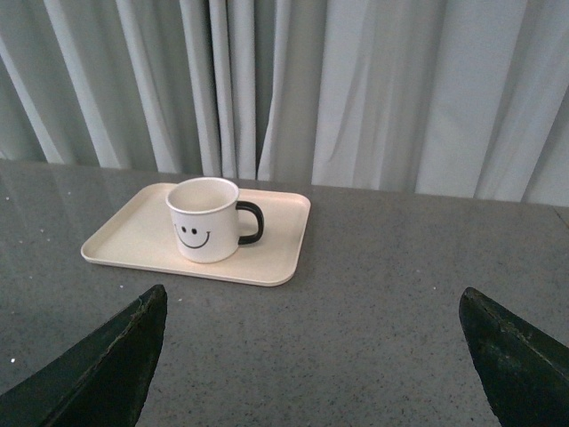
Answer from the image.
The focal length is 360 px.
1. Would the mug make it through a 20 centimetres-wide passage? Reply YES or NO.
YES
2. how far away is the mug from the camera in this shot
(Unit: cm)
43.2
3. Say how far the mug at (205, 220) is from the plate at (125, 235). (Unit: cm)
18.2
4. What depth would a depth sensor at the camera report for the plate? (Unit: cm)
53.8
